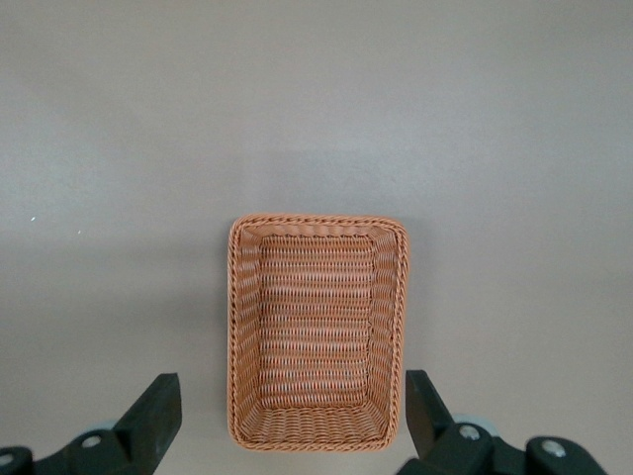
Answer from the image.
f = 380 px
quick q: the basket @ (292, 401) under 51 inches from the cam? Answer yes or no.
Yes.
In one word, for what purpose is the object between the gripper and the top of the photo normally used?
Storage
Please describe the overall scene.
An empty, rectangular woven basket of orange-brown colour rests on a plain, light grey surface. Two black gripper fingers with visible screws extend into the view from the lower left and lower right corners. The rest of the surface is largely bare, with soft reflections of light.
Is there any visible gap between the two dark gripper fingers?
Yes, the two gripper fingers are clearly separated.
